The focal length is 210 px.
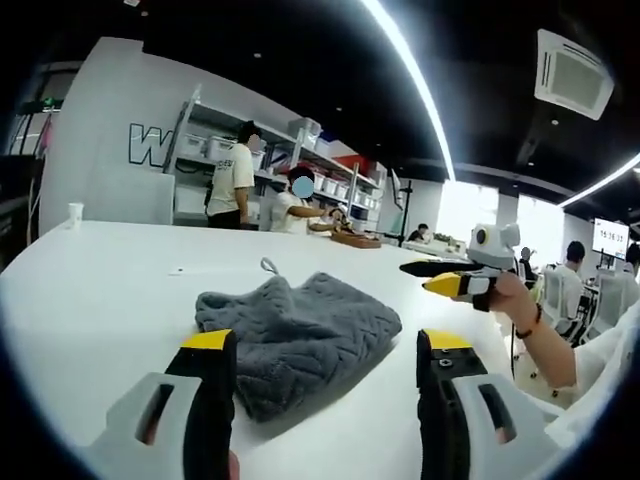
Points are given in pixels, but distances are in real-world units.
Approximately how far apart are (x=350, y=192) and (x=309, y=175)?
2.251 metres

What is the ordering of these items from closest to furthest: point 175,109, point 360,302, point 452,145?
point 360,302, point 175,109, point 452,145

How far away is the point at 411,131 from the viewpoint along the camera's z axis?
335.9 centimetres

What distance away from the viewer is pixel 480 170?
3.953 metres

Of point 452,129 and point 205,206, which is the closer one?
point 205,206

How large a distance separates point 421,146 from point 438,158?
28.13 inches

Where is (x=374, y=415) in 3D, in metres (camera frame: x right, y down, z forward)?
(0.046, 0.158, 0.137)

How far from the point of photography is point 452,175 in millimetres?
4390

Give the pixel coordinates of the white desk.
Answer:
[90, 290]

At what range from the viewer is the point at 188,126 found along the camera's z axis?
1842mm

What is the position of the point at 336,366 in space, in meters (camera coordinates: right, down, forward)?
(0.011, 0.105, 0.153)

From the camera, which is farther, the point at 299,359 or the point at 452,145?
the point at 452,145

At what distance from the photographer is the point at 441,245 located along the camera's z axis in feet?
10.546

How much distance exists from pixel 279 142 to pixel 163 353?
296.0 centimetres

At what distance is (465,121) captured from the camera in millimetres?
2472

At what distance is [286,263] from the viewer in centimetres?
62.6

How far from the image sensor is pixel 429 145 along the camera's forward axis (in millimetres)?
3743

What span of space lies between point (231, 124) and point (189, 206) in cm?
107.8

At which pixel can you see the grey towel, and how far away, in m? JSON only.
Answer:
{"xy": [295, 325], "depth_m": 0.191}
